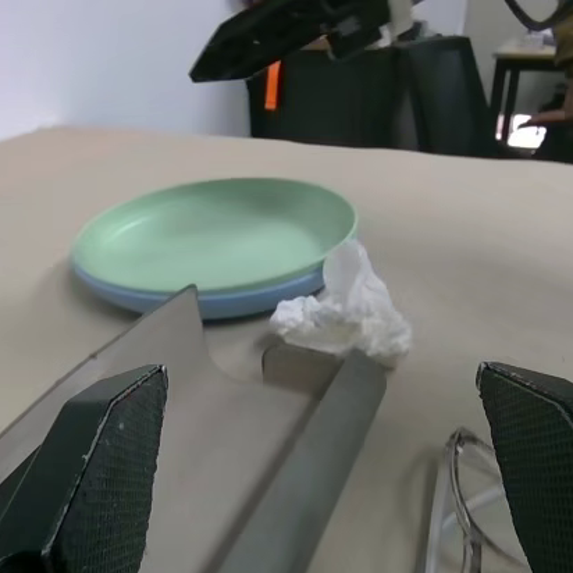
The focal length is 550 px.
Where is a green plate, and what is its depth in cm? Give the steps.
Pixel: (227, 235)
Endpoints: (76, 242), (355, 228)
Span in pixels = √((355 − 76)² + (242 − 228)²) = 279 px
Actual span ≈ 19.8 cm
Depth = focal length × actual span / span in pixels = 550 × 19.8 / 279 = 39.0 cm
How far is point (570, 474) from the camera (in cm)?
7.2
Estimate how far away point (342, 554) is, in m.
0.188
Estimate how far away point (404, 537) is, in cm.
19.3
